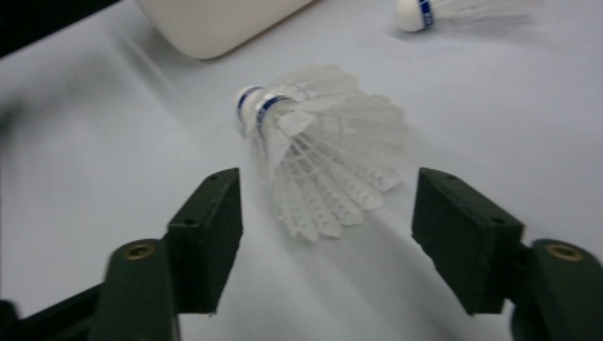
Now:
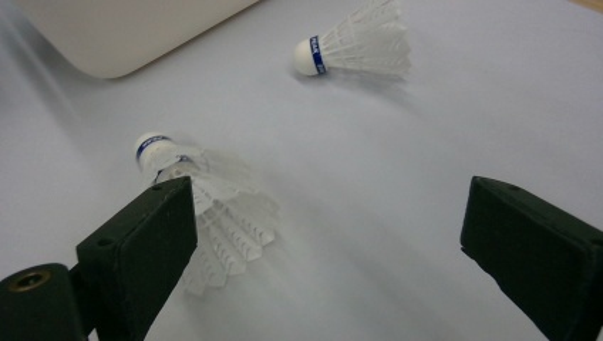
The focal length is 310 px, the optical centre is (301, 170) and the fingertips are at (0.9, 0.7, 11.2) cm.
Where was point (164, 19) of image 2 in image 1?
out of view
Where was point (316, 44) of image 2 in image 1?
out of view
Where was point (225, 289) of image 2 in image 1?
[340, 239]
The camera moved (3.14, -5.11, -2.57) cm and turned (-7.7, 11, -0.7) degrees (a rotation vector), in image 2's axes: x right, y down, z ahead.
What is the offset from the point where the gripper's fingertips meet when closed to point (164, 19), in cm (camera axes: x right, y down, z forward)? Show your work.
Same point in image 1: out of view, so can't triangulate
Depth by eye ~ 23.1 cm
Right of the camera ~ -10.3 cm
Down from the camera ~ -11.4 cm
Offset = (right, down, depth) - fingertips = (-10.3, -11.4, 23.1) - (0.9, 0.7, 11.2) = (-11.2, -12.1, 11.9) cm
Between the fingers? no
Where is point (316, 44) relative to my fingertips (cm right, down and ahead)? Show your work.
Same point in image 1: out of view, so can't triangulate
Depth by eye ~ 21.3 cm
Right of the camera = (x - centre x) * depth / focal length = (316 - 301) * 21.3 / 310 = 1.0 cm
Down from the camera = (y - centre y) * depth / focal length = (44 - 170) * 21.3 / 310 = -8.7 cm
Offset = (right, down, depth) - fingertips = (1.0, -8.7, 21.3) - (0.9, 0.7, 11.2) = (0.1, -9.4, 10.1) cm
Between the fingers? no
